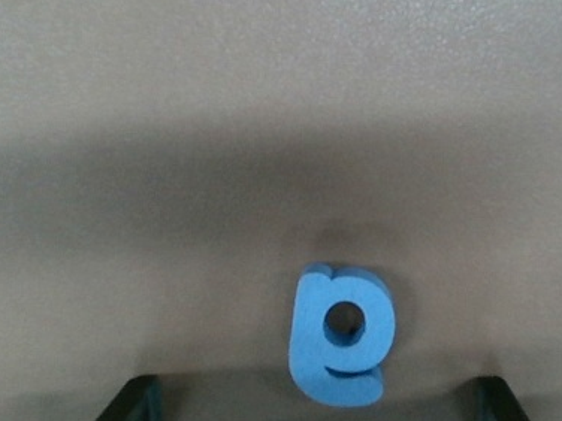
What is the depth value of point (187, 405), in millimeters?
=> 153
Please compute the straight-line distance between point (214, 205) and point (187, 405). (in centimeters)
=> 5.3
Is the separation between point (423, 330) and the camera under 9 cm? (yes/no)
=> no
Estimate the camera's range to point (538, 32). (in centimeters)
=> 11.7
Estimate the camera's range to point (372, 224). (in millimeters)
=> 133
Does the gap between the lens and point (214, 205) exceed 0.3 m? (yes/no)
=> no
